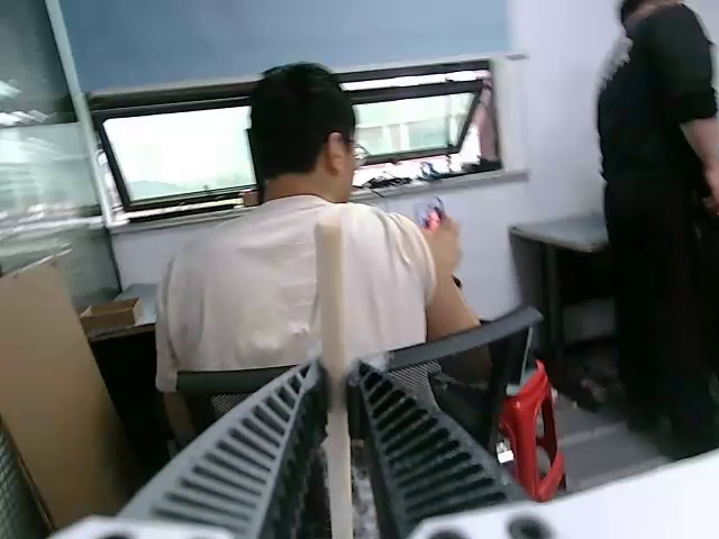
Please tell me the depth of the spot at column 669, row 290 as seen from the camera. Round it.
It's 171 cm away.

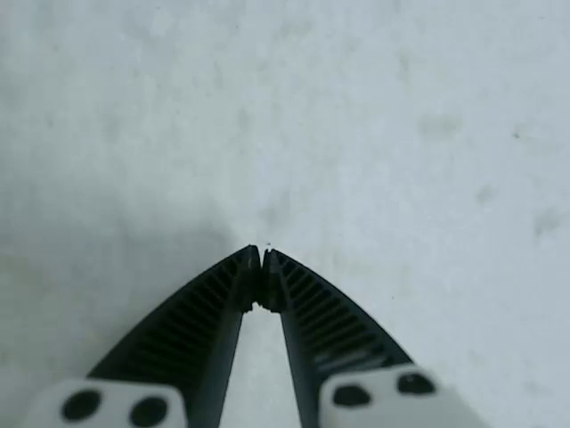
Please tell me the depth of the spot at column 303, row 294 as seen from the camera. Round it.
It's 11 cm away.

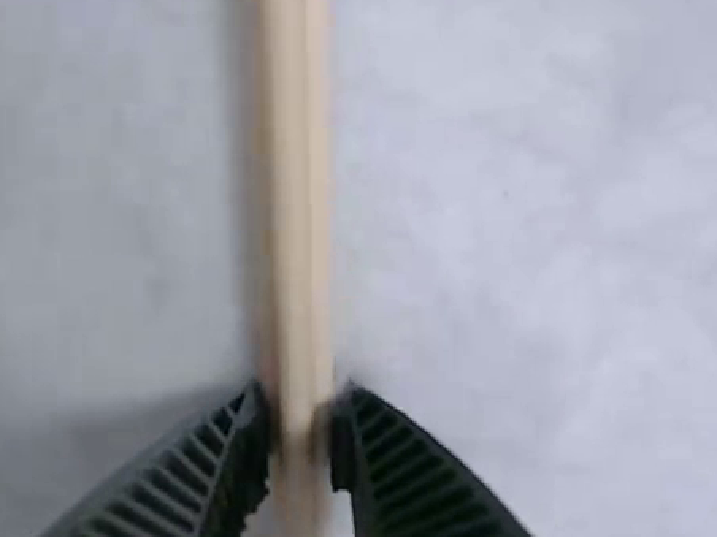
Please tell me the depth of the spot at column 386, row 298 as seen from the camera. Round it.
It's 12 cm away.

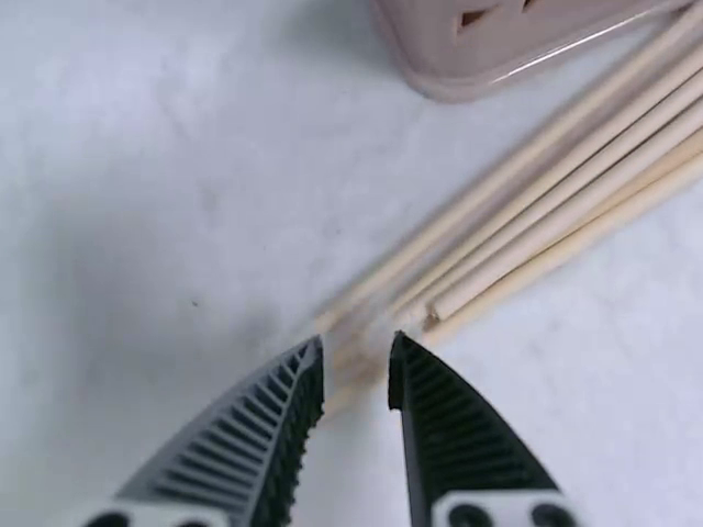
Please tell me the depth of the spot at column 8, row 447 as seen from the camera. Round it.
It's 16 cm away.

